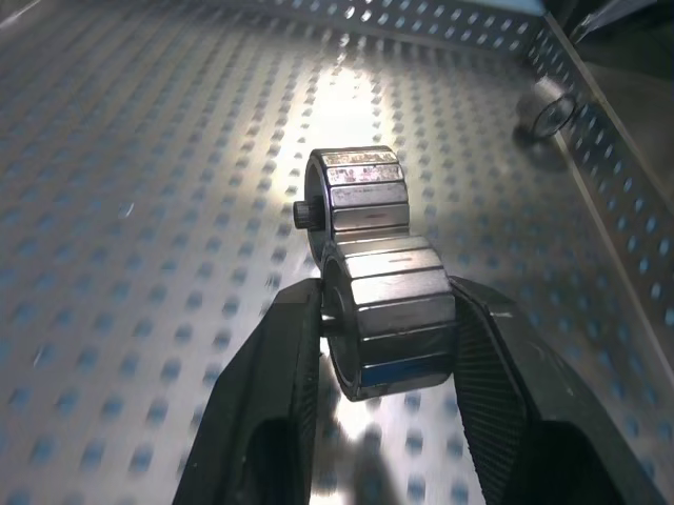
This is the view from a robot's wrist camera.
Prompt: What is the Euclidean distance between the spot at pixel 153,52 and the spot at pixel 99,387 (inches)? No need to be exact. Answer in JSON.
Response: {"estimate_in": 10}

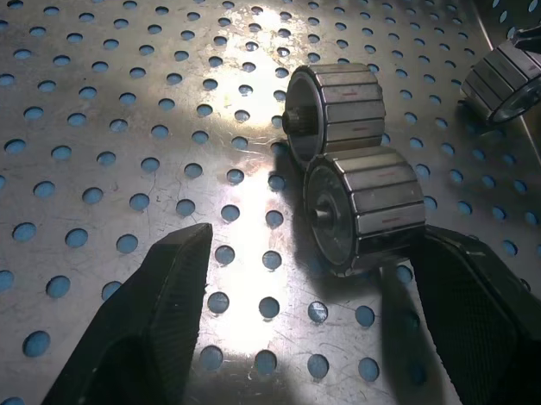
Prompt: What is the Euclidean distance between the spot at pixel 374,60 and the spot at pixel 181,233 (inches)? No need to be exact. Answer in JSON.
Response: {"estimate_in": 5}

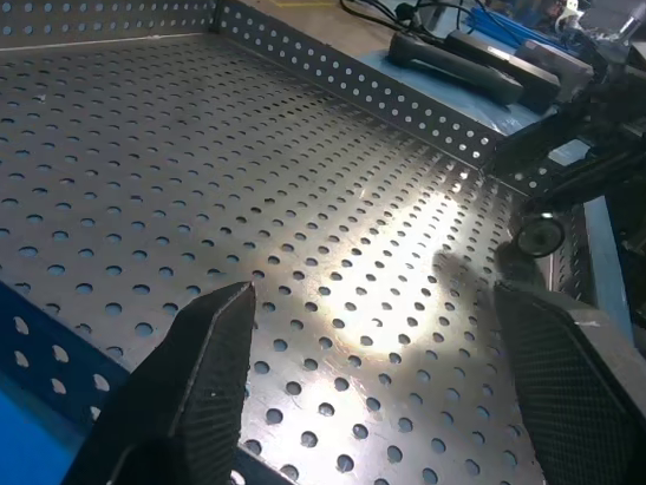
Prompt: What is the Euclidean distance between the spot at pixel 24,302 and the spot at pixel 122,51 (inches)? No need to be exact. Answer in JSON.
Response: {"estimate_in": 12}

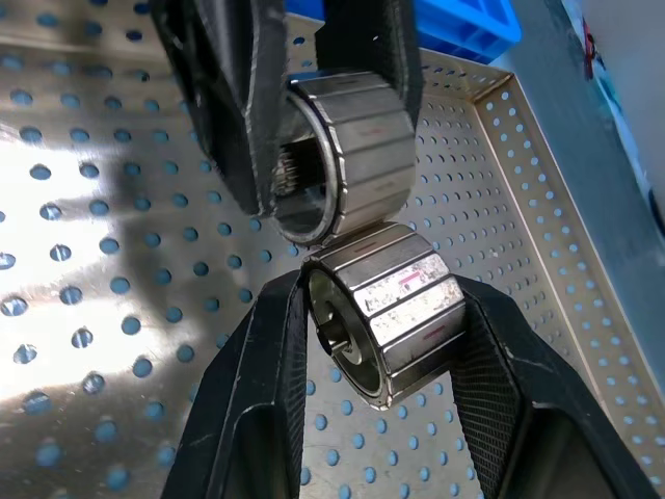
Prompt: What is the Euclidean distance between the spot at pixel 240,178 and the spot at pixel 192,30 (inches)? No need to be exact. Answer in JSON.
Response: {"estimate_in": 1}

